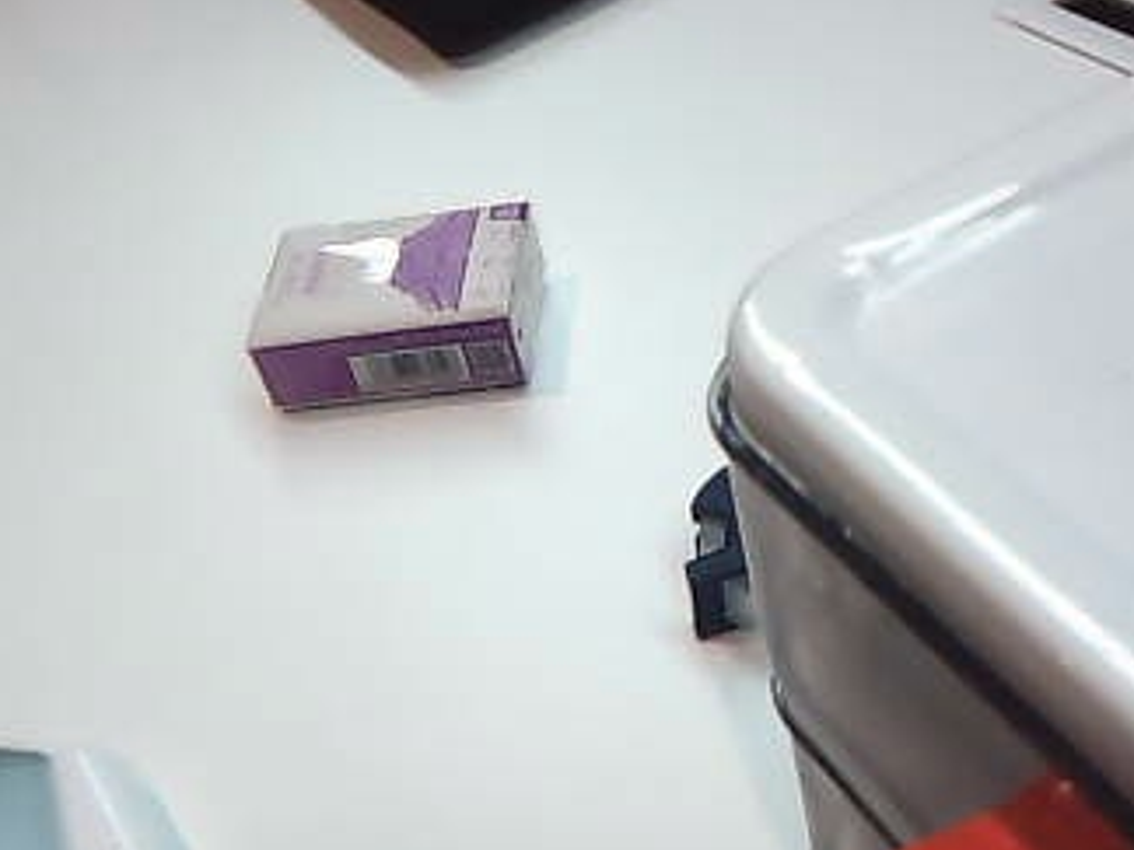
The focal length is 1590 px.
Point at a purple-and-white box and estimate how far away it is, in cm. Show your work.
Location: (421, 306)
Opposite edges: (254, 321), (539, 292)
Size in pixels = sqrt((539 - 254)^2 + (321 - 292)^2) = 286 px
Real size ≈ 8.0 cm
Depth = focal length * real size / size in pixels = 1590 * 8.0 / 286 = 44.5 cm
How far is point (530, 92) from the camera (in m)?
0.554
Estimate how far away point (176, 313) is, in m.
0.511
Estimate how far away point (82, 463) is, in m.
0.467
